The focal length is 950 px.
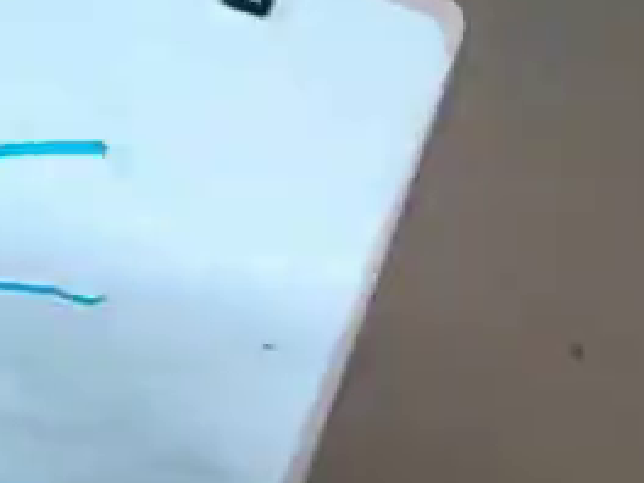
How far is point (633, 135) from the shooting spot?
34.4 centimetres

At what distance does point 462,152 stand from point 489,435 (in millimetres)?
105

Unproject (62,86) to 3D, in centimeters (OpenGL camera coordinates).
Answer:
(-8.2, 4.9, -30.3)

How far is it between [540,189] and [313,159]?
84mm

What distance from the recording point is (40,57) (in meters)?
0.301

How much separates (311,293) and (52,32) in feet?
0.390

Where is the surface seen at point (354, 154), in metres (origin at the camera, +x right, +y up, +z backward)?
(0.011, 0.029, -0.324)

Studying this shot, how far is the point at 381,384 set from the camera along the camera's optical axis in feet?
1.107

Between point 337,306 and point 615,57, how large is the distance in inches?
5.24

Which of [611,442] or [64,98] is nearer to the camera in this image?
[64,98]

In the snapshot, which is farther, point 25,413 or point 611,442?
point 611,442

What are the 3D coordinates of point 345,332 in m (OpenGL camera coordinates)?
(0.008, -0.032, -0.331)

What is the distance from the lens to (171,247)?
0.316 m

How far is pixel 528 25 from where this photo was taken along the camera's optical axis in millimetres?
332

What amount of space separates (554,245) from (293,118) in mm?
106

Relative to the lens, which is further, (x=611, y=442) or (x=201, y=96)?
(x=611, y=442)

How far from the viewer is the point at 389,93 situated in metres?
0.323

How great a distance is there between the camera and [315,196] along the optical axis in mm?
323

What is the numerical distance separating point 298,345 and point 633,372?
131 millimetres

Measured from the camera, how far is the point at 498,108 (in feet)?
1.093

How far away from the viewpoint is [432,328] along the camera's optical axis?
0.338 m
